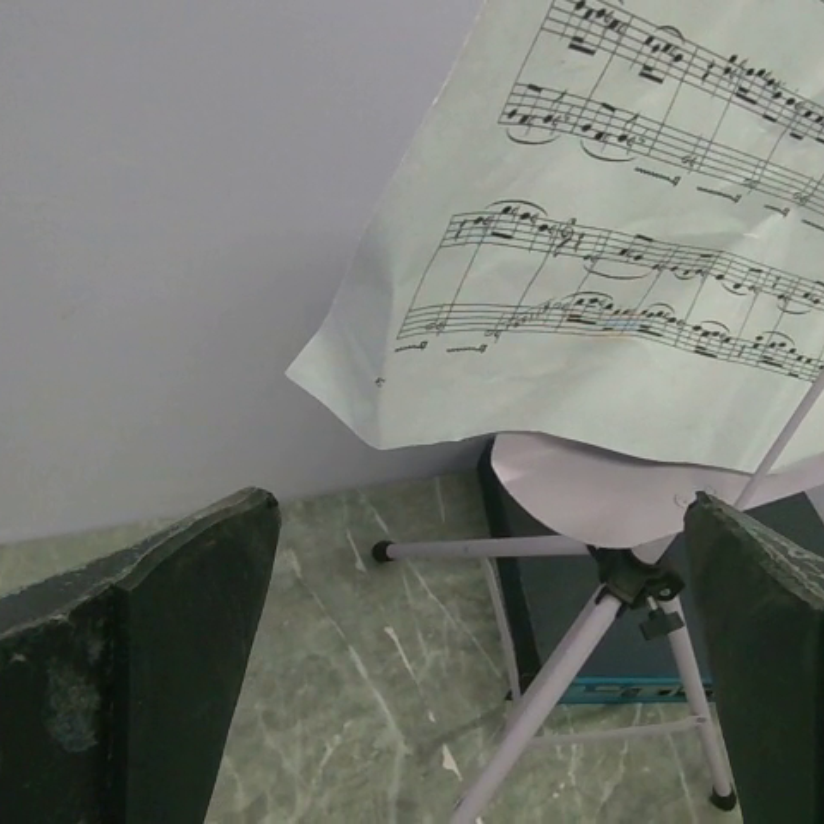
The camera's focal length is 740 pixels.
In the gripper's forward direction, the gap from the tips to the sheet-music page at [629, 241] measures 0.057m.
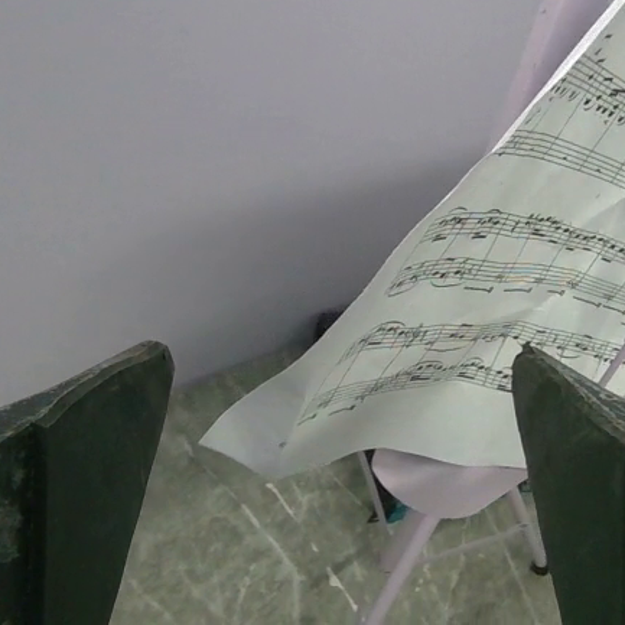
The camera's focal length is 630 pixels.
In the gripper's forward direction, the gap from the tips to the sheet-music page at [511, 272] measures 0.048m.
